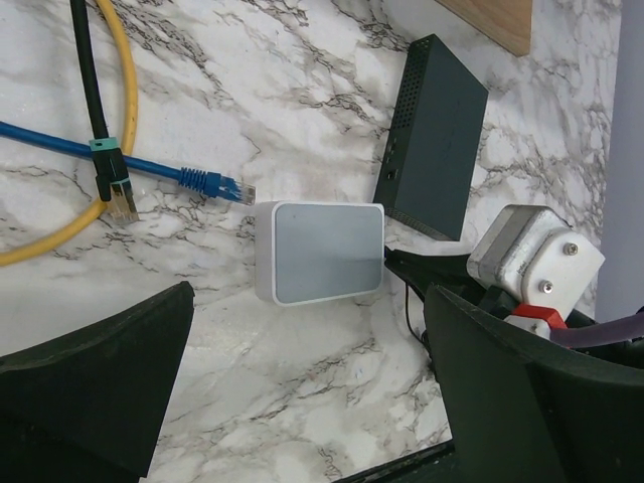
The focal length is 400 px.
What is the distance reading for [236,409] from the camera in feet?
0.864

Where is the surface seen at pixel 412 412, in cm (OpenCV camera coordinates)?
(8.5, 16.1, 38.2)

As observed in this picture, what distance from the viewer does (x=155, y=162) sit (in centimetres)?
22.3

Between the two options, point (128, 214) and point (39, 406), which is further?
point (128, 214)

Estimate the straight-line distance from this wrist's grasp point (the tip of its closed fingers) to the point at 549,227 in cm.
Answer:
11.1

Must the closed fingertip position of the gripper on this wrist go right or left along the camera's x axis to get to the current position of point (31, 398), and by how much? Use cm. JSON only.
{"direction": "left", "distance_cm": 4.5}

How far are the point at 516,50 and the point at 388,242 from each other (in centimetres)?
30.5

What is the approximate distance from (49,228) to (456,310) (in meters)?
0.193

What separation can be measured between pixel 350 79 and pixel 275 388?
0.243 m

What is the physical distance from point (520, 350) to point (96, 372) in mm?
94

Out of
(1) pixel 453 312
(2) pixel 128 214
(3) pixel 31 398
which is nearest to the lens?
(3) pixel 31 398

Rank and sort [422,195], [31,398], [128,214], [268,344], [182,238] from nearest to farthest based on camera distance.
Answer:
[31,398] < [128,214] < [182,238] < [268,344] < [422,195]

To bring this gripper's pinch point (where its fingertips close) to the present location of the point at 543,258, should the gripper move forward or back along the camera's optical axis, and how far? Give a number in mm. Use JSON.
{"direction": "forward", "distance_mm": 19}

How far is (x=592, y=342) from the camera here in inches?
5.47

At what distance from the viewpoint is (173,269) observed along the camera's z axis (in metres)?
0.233

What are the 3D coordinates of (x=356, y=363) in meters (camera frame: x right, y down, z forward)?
(0.027, 0.099, 0.332)

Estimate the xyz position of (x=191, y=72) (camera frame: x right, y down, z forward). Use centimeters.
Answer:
(-7.9, -10.3, 23.3)

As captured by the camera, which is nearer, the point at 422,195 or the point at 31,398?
the point at 31,398

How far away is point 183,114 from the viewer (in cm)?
23.2

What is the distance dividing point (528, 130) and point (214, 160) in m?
0.434

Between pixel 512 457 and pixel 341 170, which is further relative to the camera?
pixel 341 170

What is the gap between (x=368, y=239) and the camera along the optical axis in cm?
30.1

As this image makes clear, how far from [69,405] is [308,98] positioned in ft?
0.836

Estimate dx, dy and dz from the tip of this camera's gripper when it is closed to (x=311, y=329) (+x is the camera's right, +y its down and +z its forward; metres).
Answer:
(-0.004, 0.044, 0.151)

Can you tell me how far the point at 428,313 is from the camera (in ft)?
0.483

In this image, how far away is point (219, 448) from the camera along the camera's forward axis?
0.257m

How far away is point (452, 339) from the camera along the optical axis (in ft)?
0.391
